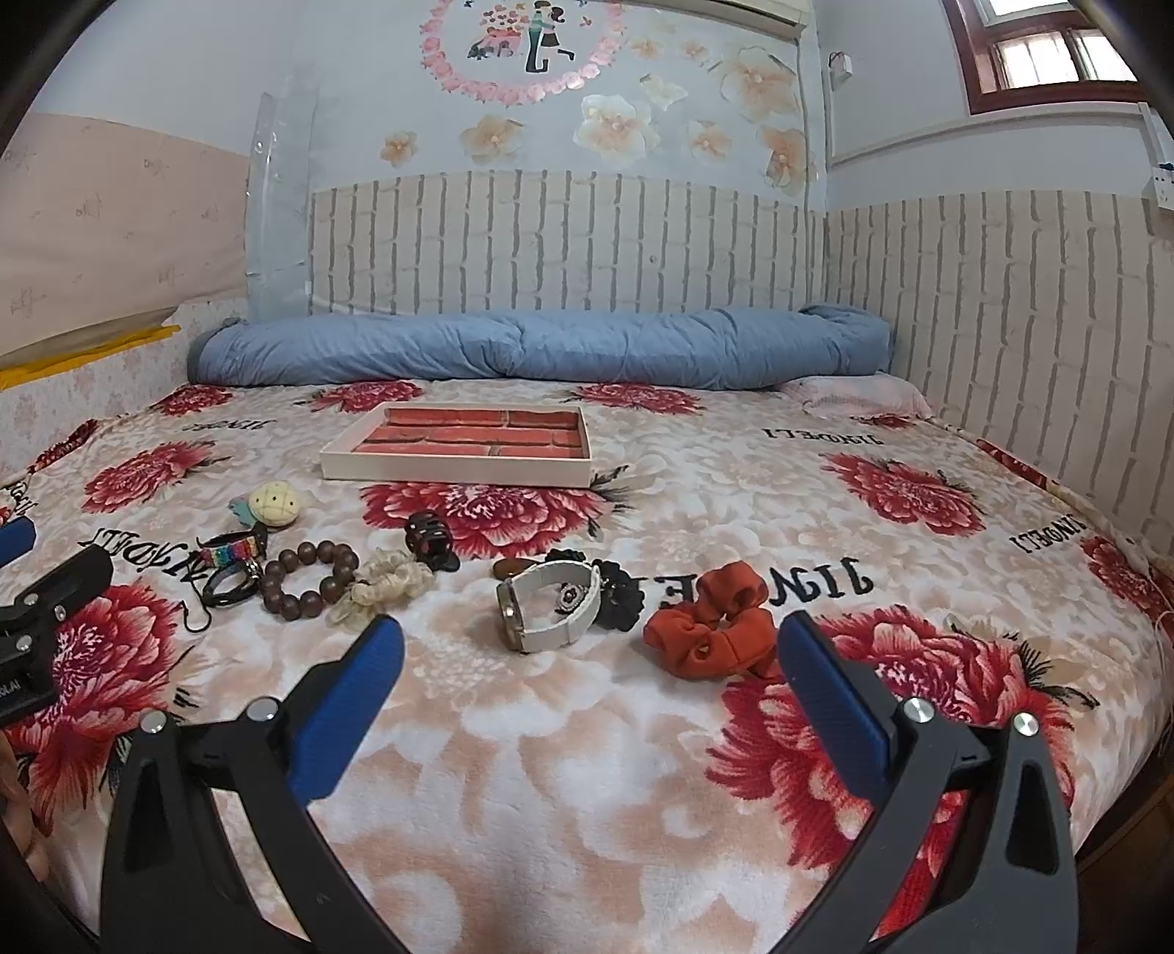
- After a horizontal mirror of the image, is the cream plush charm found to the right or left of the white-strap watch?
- right
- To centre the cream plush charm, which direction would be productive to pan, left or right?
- left
